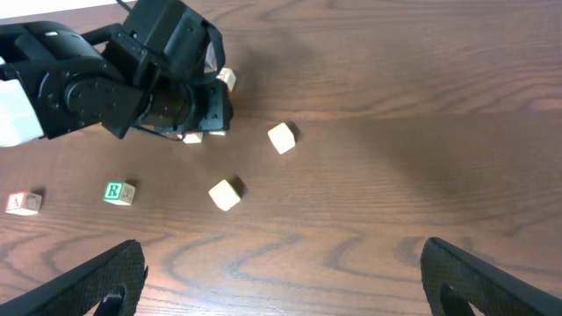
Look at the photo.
### Always grabbing the rightmost remaining item in view, which of the block at (119, 190) or the cube at (225, 197) gets picked second?
the block

### Which way should the wrist shift in the image, right or left, to go from hovering above the block at (119, 190) to hovering above the cube at (225, 197)?
right

